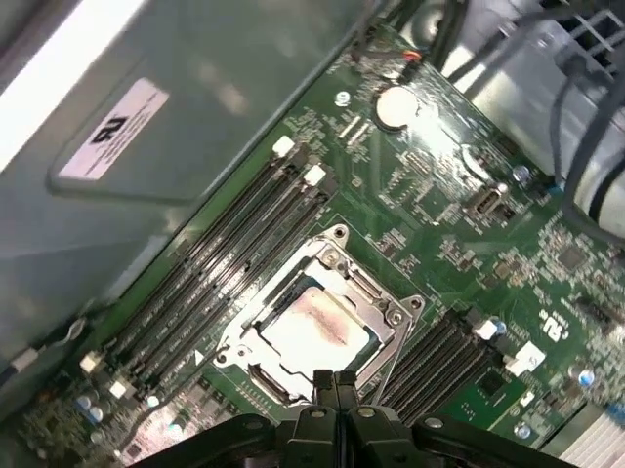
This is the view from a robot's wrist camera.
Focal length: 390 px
Between the circuit board at pixel (439,224) and the cpu at pixel (305,327), the distance is 9 centimetres.
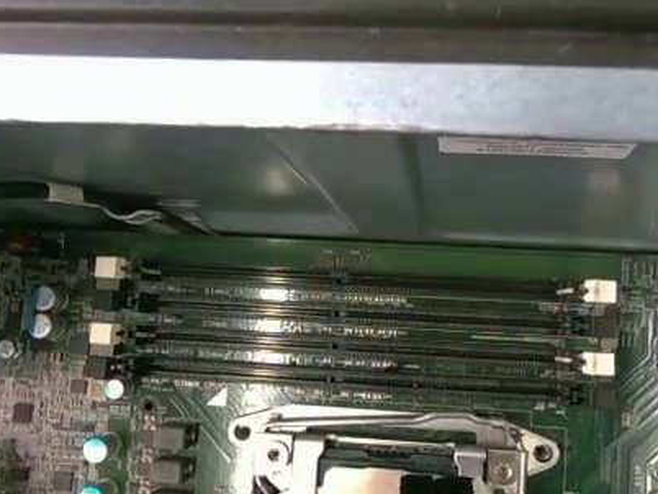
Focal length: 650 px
Between the spot at pixel (442,424) and the spot at pixel (313,288), the distance is 6 centimetres.
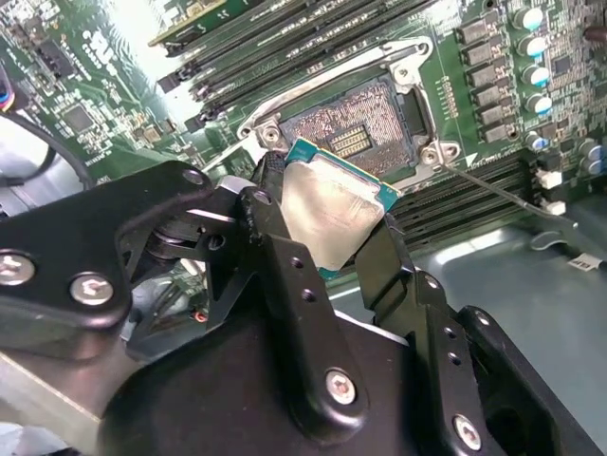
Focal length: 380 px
Between the cpu at pixel (333,210) and the spot at pixel (414,428), the distance is 9 centimetres.
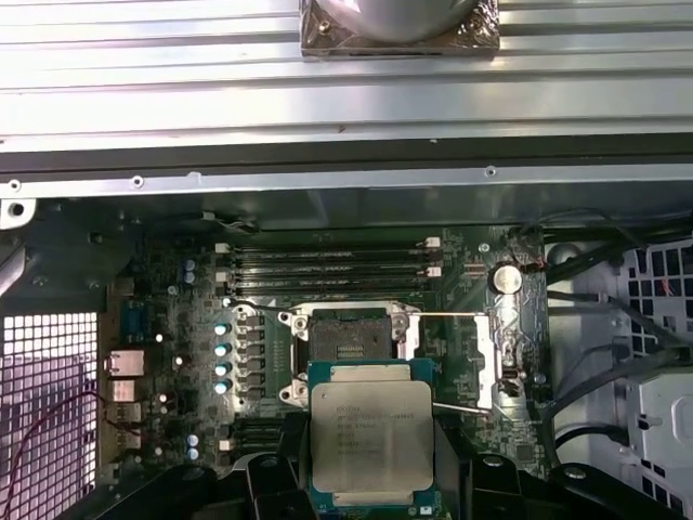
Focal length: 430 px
Between the thin locking lever at pixel (454,314) and the spot at pixel (474,200), the distance is 10 centimetres.
